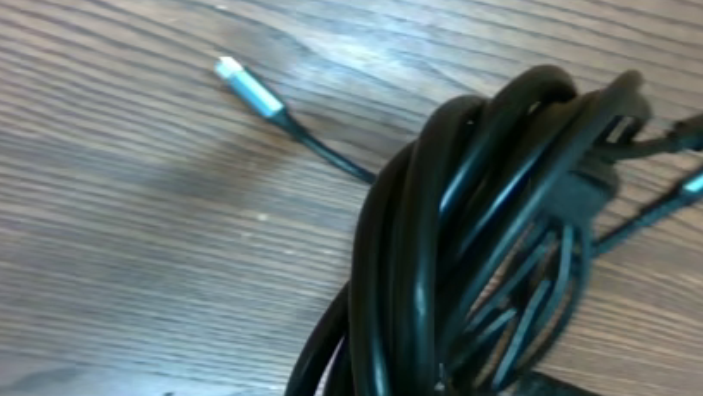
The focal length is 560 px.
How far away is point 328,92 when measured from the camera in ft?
0.80

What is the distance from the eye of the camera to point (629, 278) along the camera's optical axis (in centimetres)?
28.6

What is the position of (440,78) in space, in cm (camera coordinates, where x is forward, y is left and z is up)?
(25.2, -4.1, 5.4)

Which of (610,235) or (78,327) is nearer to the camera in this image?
(78,327)

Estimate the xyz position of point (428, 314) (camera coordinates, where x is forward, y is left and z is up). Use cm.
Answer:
(8.3, -1.2, -1.7)

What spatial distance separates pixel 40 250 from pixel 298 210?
10.4 centimetres

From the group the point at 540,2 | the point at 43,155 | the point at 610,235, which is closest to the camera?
the point at 43,155

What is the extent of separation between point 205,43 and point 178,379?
0.14 metres

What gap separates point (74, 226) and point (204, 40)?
0.09 meters

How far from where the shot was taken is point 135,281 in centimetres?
24.5

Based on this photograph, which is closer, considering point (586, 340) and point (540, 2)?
point (540, 2)

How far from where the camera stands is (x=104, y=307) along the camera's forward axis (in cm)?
24.4

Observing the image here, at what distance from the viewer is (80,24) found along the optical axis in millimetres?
226

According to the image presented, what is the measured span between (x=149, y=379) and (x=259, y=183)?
99 mm

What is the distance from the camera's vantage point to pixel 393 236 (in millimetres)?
90

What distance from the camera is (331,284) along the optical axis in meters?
0.26

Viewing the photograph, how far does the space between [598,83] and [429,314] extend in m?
0.23

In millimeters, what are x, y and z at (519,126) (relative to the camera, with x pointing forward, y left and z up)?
(101, -31, 13)

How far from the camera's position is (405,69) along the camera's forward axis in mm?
249

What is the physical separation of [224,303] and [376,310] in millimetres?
180

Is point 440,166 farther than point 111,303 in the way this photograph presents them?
No

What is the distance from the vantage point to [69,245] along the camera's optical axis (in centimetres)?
23.8

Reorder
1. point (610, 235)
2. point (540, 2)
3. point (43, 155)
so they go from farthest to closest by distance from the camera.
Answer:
1. point (610, 235)
2. point (540, 2)
3. point (43, 155)
